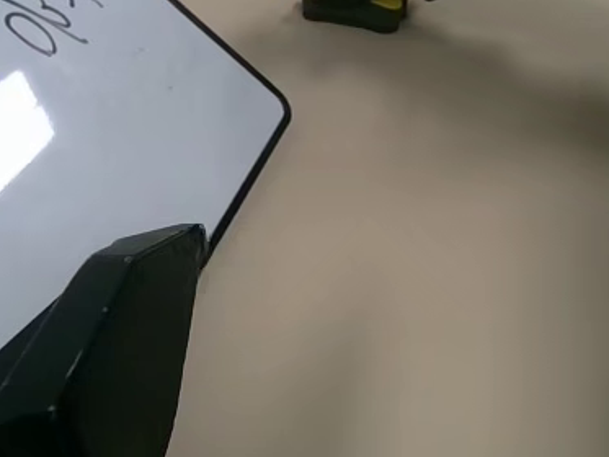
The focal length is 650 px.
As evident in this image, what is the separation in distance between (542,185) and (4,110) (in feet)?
0.79

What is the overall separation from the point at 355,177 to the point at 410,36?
13.5cm

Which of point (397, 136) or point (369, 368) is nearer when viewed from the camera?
point (369, 368)

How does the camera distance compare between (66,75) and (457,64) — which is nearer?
(66,75)

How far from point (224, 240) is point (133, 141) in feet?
0.19

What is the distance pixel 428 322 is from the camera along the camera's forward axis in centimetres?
25.9

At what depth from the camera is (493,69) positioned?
37.7 cm

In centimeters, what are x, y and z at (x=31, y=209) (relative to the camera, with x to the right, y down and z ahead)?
(-10.0, -0.7, 24.7)

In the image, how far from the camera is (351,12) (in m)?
0.41

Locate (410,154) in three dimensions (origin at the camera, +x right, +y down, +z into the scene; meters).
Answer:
(0.056, -0.039, 0.331)

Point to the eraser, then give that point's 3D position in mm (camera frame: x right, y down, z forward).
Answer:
(353, 13), at (32, -139, 407)

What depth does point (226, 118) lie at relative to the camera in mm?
328

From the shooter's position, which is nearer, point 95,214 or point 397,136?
point 95,214

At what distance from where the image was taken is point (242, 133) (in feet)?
1.08

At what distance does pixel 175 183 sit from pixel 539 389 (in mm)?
174

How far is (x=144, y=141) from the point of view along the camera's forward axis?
291 millimetres

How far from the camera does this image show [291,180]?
322mm

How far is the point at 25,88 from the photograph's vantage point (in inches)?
10.41
